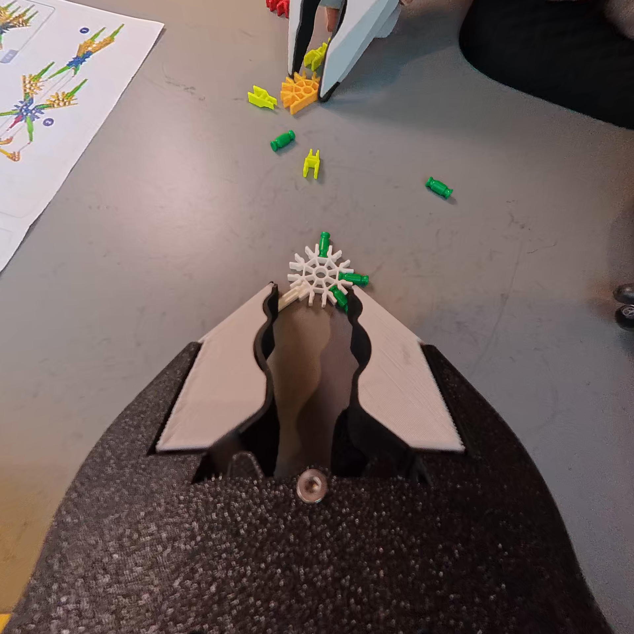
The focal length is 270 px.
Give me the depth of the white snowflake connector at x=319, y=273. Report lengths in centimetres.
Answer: 15.8 cm.
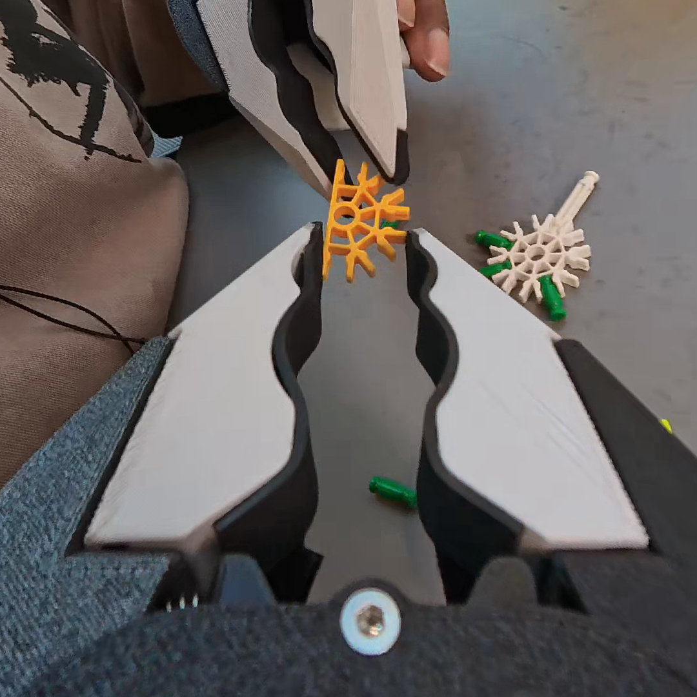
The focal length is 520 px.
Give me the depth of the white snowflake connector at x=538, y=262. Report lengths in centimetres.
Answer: 19.3 cm.
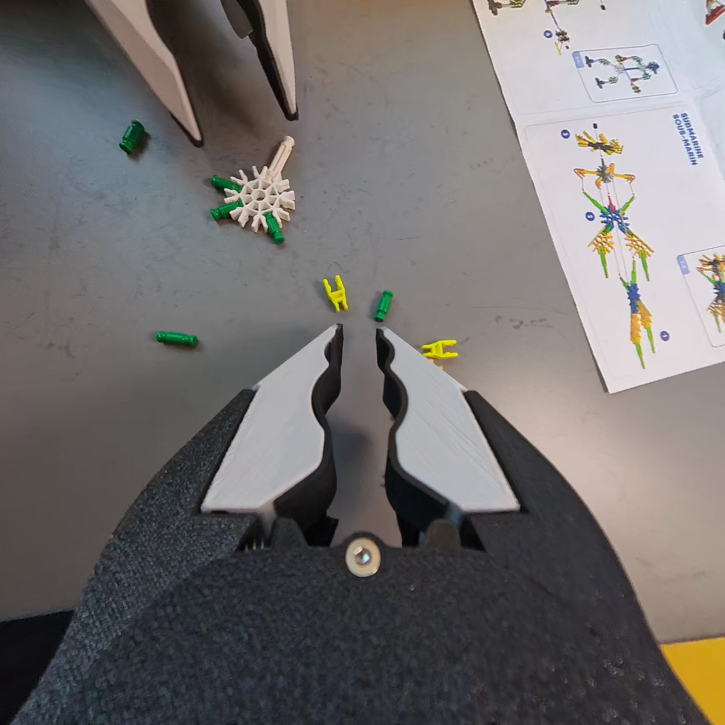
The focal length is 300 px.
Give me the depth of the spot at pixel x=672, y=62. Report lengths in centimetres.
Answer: 22.9 cm.
